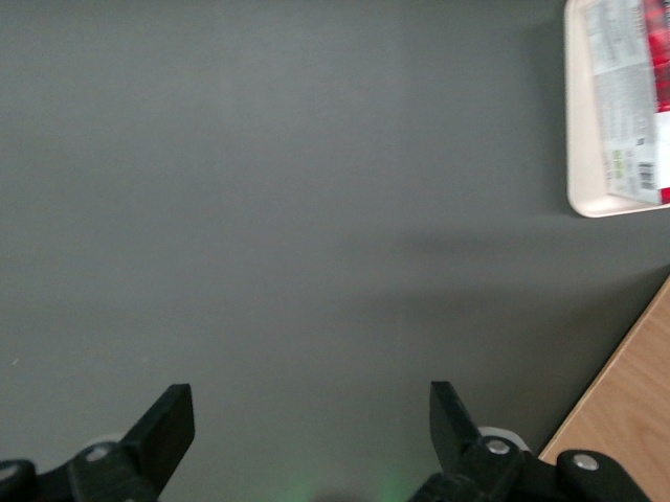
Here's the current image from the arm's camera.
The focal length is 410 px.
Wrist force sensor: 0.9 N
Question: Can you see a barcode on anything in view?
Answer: Yes, there is a barcode on the package in the upper right.

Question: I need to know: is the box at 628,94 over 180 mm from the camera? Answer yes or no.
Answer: Yes

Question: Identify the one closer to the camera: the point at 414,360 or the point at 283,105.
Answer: The point at 283,105

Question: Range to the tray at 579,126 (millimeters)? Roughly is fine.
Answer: Approximately 478 mm

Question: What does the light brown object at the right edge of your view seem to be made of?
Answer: It seems to be made of wood, or something with a wood-grain finish.

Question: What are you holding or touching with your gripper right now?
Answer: I'm not holding or touching anything; my gripper is open and empty.

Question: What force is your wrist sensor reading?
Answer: My wrist force sensor reads 0.9 N.

